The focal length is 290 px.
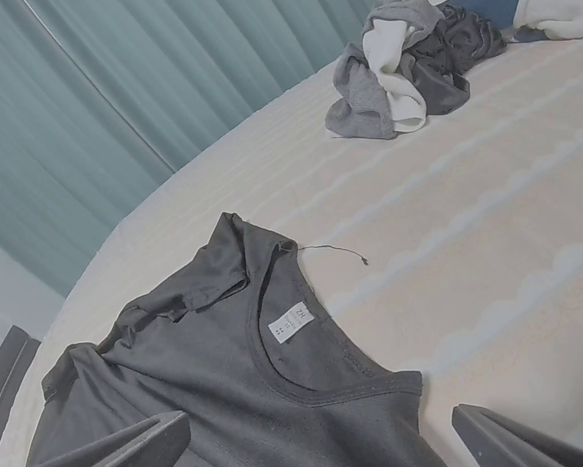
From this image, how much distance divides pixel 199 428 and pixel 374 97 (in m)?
0.39

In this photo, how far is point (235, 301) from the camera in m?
0.27

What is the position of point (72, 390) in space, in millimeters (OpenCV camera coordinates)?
(-346, 229, 346)

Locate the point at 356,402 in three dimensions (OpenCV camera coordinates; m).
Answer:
(0.033, 0.086, 0.130)

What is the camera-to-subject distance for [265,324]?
22.6 centimetres

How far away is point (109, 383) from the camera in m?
0.30

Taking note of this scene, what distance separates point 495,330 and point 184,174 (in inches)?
46.73

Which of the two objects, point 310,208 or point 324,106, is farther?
point 324,106

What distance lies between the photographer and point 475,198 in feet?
0.63

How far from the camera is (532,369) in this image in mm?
96

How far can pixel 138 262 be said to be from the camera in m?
0.61

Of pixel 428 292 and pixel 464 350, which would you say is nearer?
pixel 464 350

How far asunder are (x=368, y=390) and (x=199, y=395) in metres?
0.15

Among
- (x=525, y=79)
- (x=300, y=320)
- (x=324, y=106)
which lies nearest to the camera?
(x=300, y=320)

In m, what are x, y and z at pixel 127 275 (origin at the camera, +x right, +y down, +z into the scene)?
(-0.372, 0.086, 0.602)

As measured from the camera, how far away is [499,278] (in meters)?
0.14

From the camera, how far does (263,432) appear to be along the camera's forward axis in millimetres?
151

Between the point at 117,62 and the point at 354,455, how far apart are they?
1865mm

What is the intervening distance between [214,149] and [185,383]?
1.05 meters

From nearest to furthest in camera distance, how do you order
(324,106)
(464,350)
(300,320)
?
1. (464,350)
2. (300,320)
3. (324,106)

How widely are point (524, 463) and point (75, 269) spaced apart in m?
2.69

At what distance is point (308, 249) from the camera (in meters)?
0.27

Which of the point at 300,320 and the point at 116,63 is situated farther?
the point at 116,63
